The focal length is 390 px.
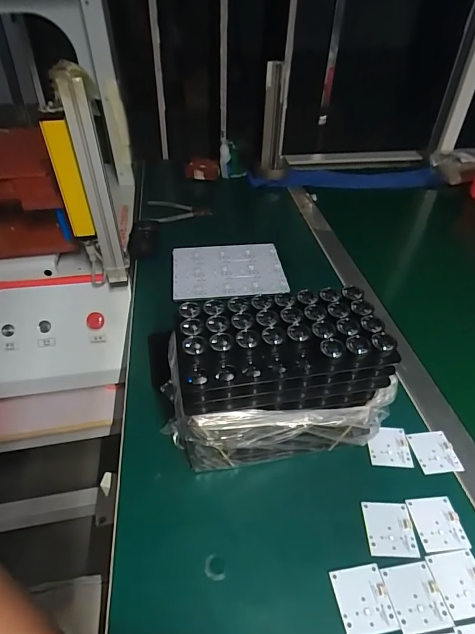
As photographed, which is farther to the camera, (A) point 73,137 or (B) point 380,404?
(A) point 73,137

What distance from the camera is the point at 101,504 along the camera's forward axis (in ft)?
3.134

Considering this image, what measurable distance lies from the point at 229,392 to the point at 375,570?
0.204 m

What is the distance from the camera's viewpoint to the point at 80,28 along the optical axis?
2.618ft

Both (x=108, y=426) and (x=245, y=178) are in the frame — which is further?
(x=245, y=178)

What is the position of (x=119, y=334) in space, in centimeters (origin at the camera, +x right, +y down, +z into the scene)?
(-20.8, 3.2, 69.7)

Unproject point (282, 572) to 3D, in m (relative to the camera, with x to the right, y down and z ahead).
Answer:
(0.040, 0.227, 0.349)

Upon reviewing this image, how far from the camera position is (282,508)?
39.4 cm

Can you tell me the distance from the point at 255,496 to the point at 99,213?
1.537ft

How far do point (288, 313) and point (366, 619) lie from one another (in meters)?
0.260

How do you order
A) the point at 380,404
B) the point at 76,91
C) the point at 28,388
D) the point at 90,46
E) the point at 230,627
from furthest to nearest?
the point at 90,46, the point at 28,388, the point at 76,91, the point at 380,404, the point at 230,627

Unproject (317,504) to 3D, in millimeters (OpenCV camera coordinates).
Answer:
(80, 188, 395)

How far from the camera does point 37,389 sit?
0.689 metres

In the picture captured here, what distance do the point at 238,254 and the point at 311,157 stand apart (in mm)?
593

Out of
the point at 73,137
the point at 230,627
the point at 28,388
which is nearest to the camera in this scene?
the point at 230,627

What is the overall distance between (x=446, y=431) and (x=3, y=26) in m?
1.302

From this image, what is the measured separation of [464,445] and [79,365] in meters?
0.588

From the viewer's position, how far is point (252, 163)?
3.158ft

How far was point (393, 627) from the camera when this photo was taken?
1.034ft

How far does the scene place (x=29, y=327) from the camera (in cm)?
68.1

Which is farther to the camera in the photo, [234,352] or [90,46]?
[90,46]

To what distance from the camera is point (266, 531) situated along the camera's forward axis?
376mm

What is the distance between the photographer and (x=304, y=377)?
13.40 inches
